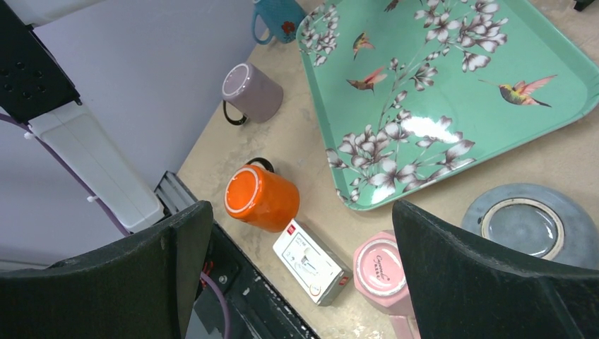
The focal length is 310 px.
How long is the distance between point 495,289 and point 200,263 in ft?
0.359

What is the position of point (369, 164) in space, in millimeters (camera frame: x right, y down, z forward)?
(90, -15, 429)

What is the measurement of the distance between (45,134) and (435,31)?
51.1 centimetres

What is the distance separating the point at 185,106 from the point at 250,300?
18.88 inches

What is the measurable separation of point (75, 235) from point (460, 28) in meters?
0.847

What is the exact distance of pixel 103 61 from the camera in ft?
1.936

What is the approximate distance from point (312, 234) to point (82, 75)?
0.535m

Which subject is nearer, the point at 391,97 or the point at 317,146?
the point at 391,97

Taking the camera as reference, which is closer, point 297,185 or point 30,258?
point 297,185

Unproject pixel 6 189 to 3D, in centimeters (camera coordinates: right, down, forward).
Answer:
(-56.5, 2.8, 57.3)

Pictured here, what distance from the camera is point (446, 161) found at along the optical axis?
0.368 metres

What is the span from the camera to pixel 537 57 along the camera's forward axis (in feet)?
1.141

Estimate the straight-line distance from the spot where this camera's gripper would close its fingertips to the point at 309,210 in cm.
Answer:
32.0

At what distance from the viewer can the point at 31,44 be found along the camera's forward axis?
0.933 ft

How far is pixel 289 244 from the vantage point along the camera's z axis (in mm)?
422

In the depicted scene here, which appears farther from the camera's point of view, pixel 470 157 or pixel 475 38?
pixel 475 38

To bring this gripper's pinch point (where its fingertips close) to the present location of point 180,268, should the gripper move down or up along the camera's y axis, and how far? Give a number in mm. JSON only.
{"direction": "down", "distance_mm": 19}

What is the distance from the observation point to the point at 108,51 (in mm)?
589

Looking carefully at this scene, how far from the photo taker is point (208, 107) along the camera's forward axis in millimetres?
757

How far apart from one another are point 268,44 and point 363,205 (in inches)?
18.91

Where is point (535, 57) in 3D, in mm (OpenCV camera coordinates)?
(265, -135, 349)

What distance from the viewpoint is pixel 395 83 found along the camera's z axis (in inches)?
17.72

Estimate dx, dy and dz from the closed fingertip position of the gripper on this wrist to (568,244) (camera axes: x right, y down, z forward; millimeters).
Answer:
(189, 34, 65)

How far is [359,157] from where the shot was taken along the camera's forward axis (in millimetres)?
443

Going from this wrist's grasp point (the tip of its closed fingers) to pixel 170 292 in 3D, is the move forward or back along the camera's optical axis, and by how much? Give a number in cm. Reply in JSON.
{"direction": "back", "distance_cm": 4.7}

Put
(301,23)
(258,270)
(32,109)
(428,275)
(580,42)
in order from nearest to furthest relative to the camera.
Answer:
(428,275), (32,109), (580,42), (258,270), (301,23)

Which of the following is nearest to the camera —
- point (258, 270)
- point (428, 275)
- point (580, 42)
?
point (428, 275)
